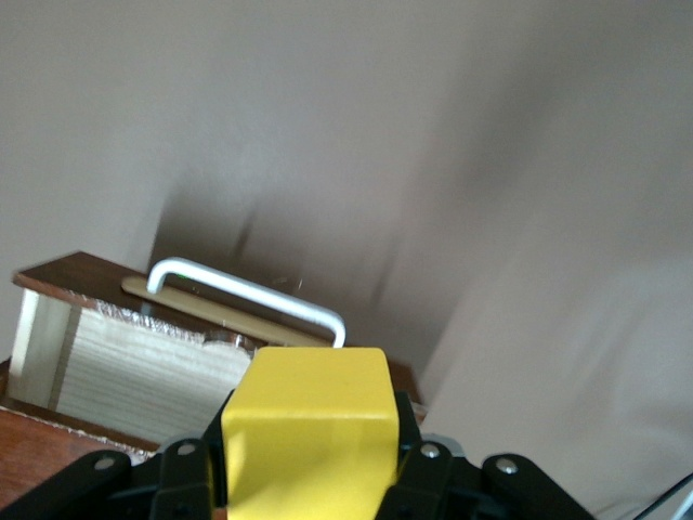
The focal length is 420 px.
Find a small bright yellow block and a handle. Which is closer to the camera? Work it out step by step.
Small bright yellow block: pixel (311, 421), depth ≈ 11.7 cm
Handle: pixel (311, 313), depth ≈ 35.6 cm
Compare the depths: 11.7 < 35.6
Answer: small bright yellow block
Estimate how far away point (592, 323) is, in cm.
51.6
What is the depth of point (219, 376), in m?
0.40
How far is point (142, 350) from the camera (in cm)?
39.4
